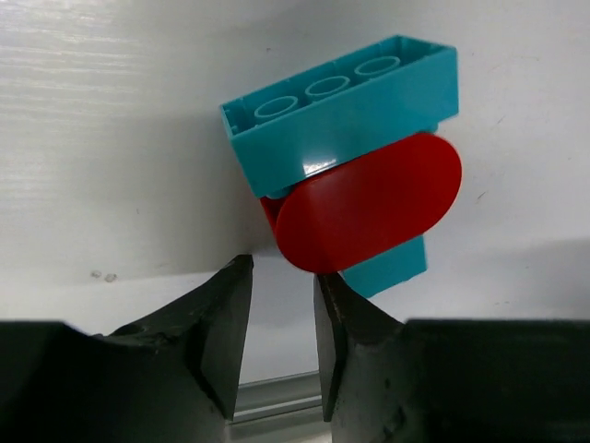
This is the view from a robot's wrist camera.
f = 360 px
1. Which sits closer to the camera, the spot at 158,181 or the spot at 218,413, in this frame?
A: the spot at 218,413 B: the spot at 158,181
A
2. Check whether the distance from the camera to the worktop seen at 111,138 exceeds 14 centimetres.
A: Yes B: No
B
3. From this vantage point, how far off is the cyan brick seen at 394,266?
A: 6 centimetres B: 13 centimetres C: 4 centimetres D: 9 centimetres
B
4. What is the Euclidean distance between the spot at 158,181 and the cyan brick seen at 394,266?
A: 5 centimetres B: 9 centimetres
B
